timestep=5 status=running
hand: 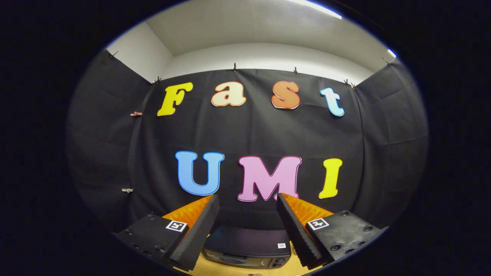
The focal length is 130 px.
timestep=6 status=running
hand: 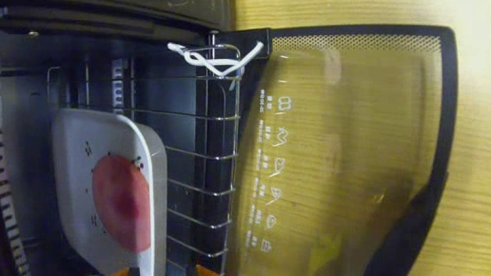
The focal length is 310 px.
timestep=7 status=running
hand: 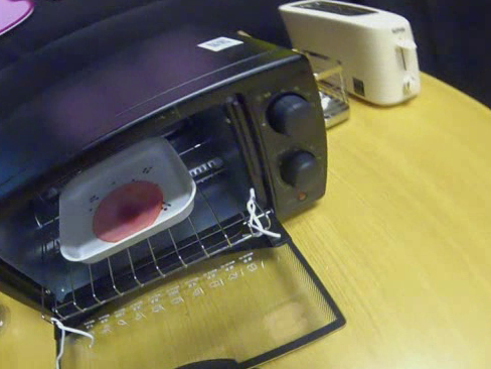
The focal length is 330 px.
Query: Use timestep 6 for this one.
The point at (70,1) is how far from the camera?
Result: Roughly 0.109 metres.
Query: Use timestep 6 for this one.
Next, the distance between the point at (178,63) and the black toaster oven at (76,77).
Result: Roughly 0.134 metres.
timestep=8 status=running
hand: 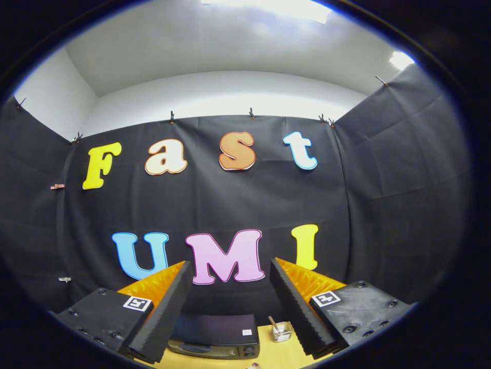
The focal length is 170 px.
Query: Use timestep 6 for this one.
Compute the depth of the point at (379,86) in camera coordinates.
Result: Roughly 0.179 metres.
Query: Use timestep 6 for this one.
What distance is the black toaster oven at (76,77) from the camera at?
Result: Roughly 0.282 metres.
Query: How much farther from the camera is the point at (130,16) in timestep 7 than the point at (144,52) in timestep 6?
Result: 0.314 metres.
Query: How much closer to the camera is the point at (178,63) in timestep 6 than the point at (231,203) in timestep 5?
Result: 0.422 metres.
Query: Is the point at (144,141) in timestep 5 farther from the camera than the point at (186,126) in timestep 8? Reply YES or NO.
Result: NO.
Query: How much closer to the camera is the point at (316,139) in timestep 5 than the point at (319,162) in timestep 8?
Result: 0.265 metres.
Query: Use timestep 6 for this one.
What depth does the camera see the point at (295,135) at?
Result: Roughly 0.212 metres.
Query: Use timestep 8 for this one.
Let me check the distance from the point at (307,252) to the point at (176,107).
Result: Roughly 1.985 metres.
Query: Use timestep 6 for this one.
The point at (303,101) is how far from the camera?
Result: Roughly 0.207 metres.
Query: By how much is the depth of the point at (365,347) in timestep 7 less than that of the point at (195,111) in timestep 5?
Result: 0.534 metres.
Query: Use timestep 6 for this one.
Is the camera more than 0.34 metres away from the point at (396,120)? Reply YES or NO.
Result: NO.
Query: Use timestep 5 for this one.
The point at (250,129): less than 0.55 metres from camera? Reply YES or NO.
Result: NO.
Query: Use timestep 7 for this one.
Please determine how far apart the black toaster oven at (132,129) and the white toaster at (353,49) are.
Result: Roughly 0.369 metres.
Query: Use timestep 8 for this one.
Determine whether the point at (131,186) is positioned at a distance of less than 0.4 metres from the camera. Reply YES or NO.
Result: NO.
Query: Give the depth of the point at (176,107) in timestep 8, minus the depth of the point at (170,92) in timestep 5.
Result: 0.787 metres.
